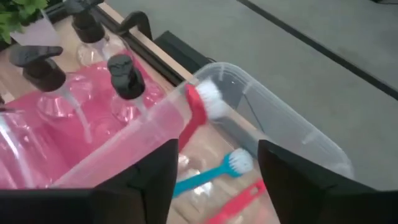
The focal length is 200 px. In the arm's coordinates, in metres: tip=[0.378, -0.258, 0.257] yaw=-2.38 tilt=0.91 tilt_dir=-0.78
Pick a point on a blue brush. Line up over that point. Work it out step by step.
Blue brush: pixel (214, 171)
Where the gripper would land: (212, 206)
Offset right in the image ≈ 0.004 m
Offset up in the image ≈ 0.047 m
Image right, in the arm's axes = (cos(yaw), sin(yaw)) = (cos(-2.38), sin(-2.38)) = (-0.724, -0.690)
Image up, in the arm's axes = (-sin(yaw), cos(yaw)) = (0.690, -0.724)
Move = offset right * image right + offset up * image up = 0.004 * (-0.724, -0.690) + 0.047 * (0.690, -0.724) = (0.030, -0.037) m
Target = tip + move = (0.378, -0.258) + (0.030, -0.037) = (0.408, -0.295) m
Distance to move = sqrt(0.030^2 + (-0.037)^2) = 0.048 m
Lined up to begin with (within 0.02 m)? 0.048 >= 0.02, so no
